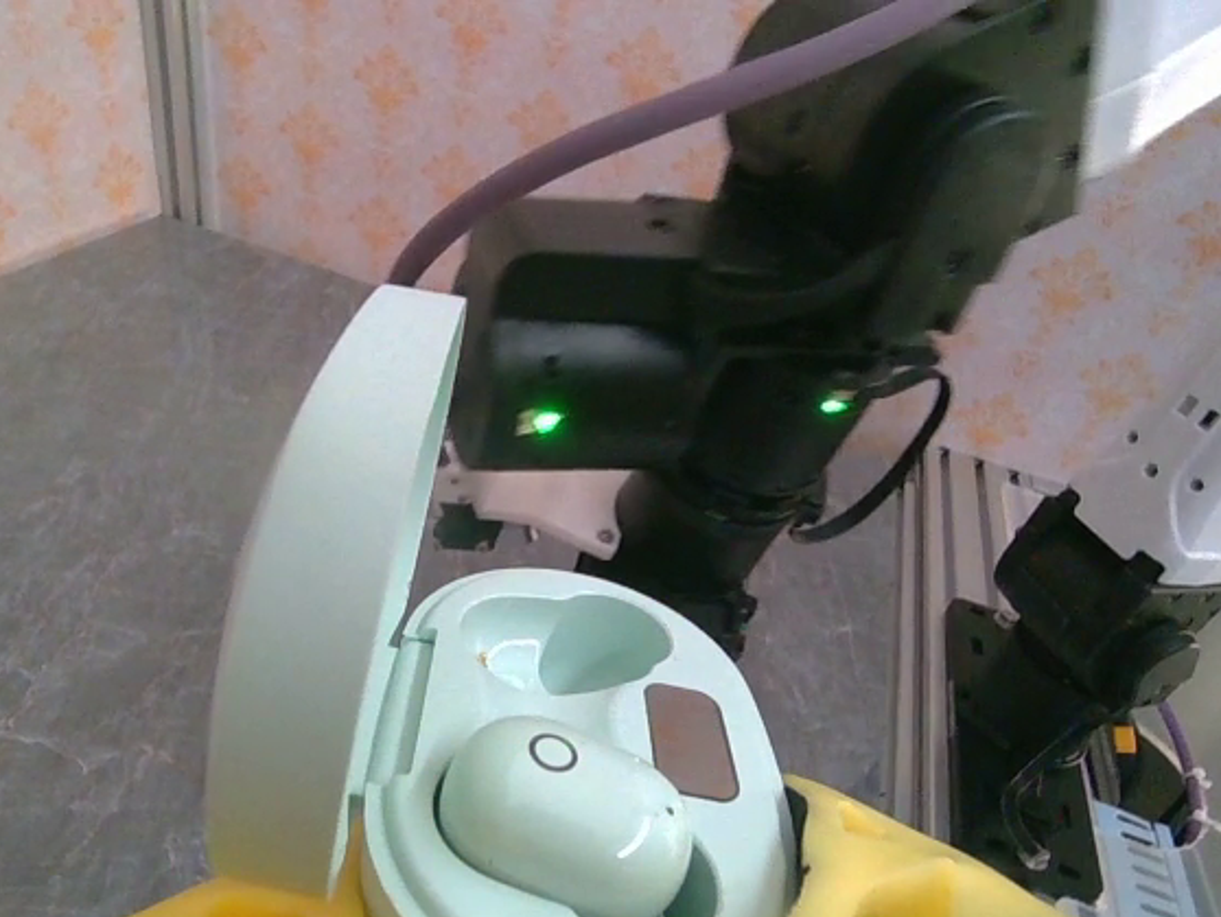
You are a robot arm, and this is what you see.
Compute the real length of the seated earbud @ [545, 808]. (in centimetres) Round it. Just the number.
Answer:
2
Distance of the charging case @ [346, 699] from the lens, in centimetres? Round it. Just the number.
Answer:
6
